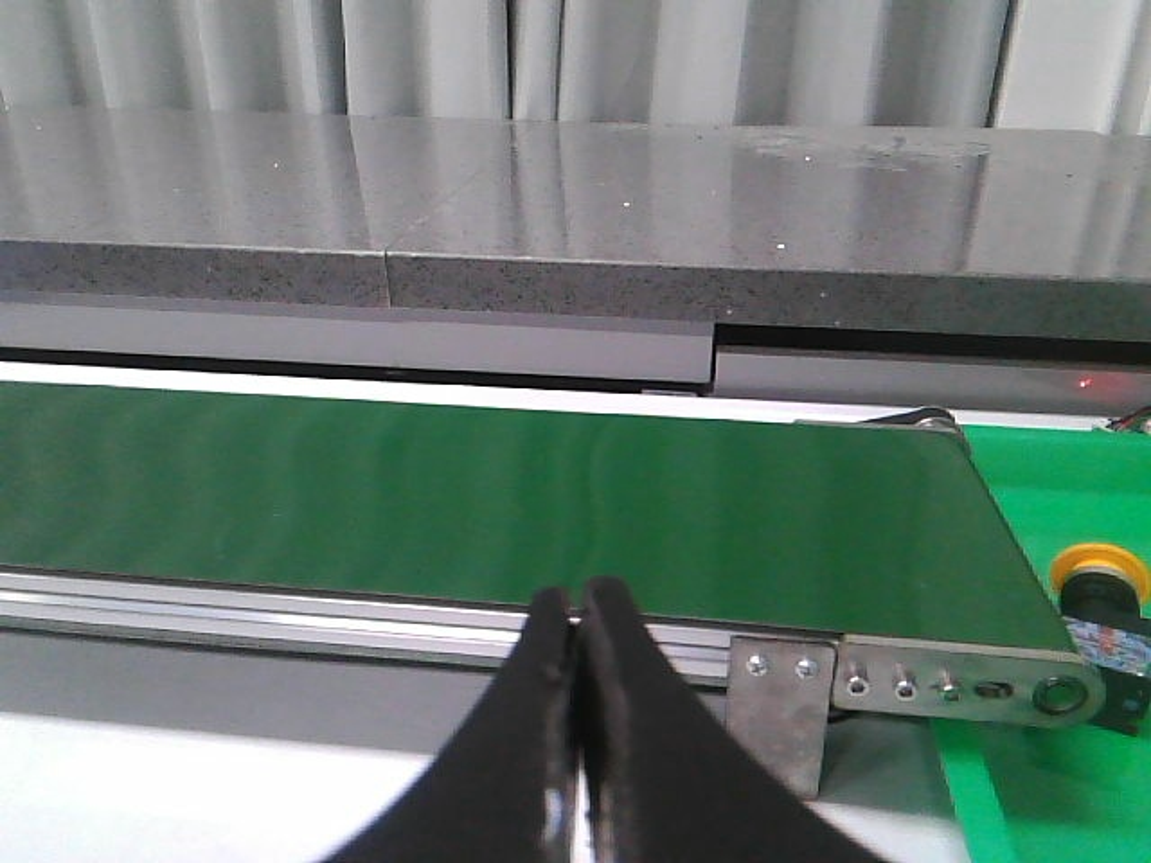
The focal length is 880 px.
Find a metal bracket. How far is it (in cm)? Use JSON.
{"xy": [783, 703], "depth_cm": 29.7}
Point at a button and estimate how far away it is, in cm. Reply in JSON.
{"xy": [1106, 610], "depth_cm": 35.5}
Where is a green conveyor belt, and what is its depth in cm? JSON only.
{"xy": [488, 495], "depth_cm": 36.3}
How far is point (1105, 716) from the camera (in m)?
0.34
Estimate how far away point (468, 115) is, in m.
1.14
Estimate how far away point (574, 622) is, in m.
0.10
